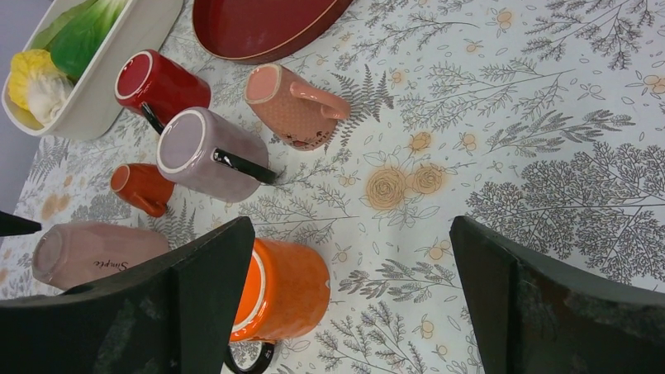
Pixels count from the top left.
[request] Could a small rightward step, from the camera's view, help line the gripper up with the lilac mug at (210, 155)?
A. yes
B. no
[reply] B.
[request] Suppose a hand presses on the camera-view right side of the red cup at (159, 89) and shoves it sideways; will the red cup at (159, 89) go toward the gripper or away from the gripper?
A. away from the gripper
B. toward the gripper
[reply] A.
